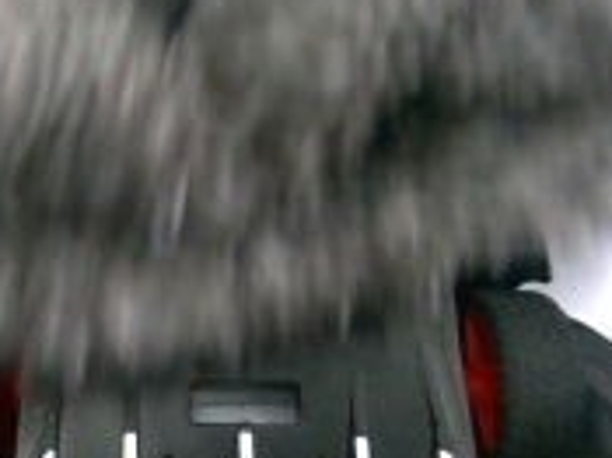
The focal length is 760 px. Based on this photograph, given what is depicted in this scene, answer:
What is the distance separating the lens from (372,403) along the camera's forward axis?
70mm

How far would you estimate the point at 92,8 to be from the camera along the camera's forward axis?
0.066 metres

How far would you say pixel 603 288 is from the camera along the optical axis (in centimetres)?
12.7

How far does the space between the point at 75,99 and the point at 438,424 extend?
1.71 inches

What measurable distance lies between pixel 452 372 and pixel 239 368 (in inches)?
0.82

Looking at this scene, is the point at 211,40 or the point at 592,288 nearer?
the point at 211,40

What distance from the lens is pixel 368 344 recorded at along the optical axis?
72 mm

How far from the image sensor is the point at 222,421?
0.067 m

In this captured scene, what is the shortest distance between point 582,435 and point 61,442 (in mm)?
49

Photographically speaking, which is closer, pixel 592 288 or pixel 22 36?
pixel 22 36

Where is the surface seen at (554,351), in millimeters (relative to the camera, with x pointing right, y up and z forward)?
(24, -12, 80)

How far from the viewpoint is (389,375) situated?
72 millimetres

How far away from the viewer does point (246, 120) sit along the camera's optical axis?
0.233 ft

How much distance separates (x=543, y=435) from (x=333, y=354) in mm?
22

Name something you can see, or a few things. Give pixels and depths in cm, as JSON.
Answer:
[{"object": "cloth", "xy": [246, 92], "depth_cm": 7.1}]

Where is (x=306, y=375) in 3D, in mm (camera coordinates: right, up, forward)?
(0, -13, 69)

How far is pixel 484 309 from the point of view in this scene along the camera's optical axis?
82mm
